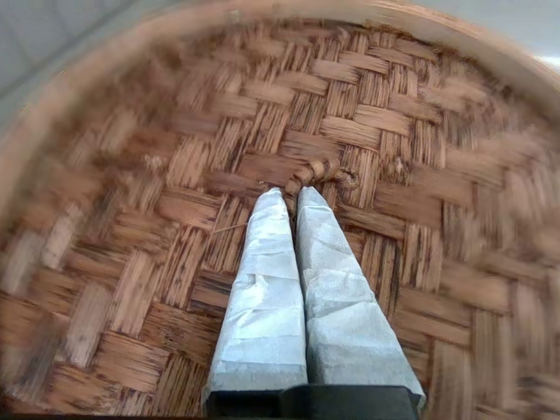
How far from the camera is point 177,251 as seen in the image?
0.130 m

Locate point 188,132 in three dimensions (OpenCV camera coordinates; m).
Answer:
(-0.039, -0.033, 0.158)

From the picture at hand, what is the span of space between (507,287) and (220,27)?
176 millimetres

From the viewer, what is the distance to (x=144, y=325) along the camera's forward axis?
118 mm

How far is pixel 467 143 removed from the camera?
16.4 centimetres

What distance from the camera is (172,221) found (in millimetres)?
135

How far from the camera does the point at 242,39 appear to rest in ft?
0.641

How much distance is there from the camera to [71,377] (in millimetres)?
100

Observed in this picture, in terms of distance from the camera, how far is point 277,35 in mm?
199

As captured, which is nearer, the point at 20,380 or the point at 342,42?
the point at 20,380

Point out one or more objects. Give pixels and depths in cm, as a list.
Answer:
- lid (405,145): 16.0 cm
- small loop handle (320,170): 14.9 cm

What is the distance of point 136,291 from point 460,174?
0.130 m

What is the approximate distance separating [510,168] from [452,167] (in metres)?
0.025

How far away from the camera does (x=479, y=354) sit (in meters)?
0.120

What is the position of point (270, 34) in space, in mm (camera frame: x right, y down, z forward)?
(-5, -93, 200)

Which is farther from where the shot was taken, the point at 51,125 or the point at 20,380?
the point at 51,125

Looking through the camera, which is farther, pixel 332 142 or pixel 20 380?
pixel 332 142
